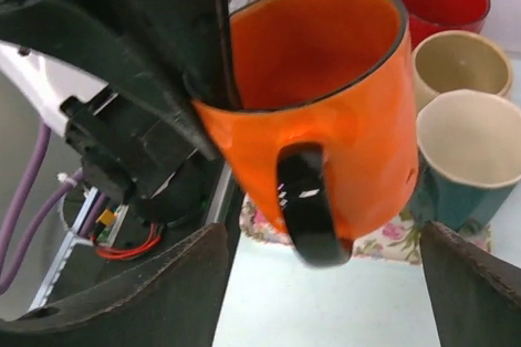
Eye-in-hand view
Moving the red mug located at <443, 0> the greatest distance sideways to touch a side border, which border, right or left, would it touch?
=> Left.
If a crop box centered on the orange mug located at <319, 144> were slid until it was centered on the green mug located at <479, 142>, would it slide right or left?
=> Right.
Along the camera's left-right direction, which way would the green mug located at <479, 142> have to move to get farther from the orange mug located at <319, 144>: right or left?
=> Right.
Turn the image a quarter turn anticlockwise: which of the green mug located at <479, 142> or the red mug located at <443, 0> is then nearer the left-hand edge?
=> The red mug.
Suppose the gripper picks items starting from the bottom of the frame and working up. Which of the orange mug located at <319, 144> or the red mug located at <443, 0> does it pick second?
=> The red mug.
